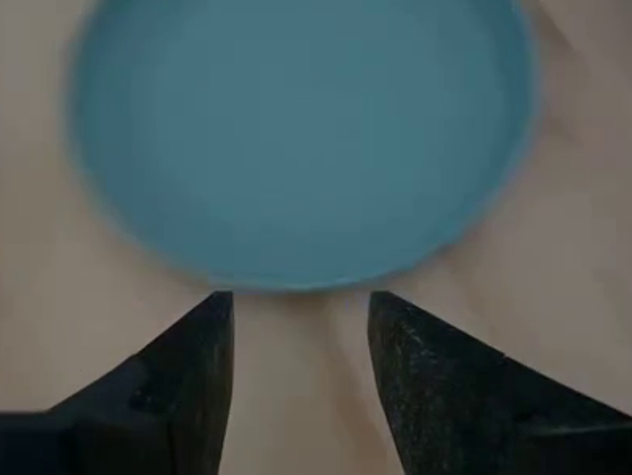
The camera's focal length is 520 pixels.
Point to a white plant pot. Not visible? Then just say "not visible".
not visible

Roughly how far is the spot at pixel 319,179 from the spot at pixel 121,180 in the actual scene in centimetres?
8.2

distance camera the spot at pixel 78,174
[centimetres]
19.8

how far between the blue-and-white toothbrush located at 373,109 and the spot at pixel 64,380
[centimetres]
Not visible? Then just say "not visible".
not visible

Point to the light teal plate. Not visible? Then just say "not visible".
300,104

